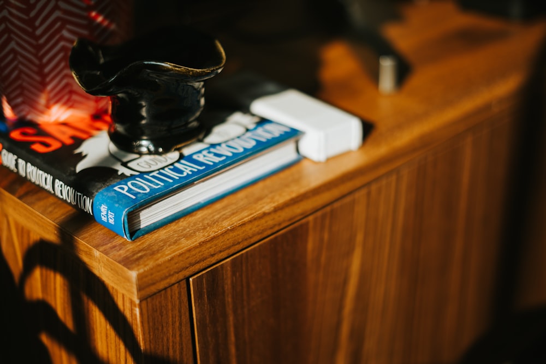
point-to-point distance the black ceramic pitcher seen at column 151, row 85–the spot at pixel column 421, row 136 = 23 centimeters.
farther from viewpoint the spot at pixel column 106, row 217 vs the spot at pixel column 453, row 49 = The spot at pixel column 453, row 49.
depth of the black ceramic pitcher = 57 centimeters.
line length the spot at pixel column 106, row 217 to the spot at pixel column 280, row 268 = 14 centimeters.
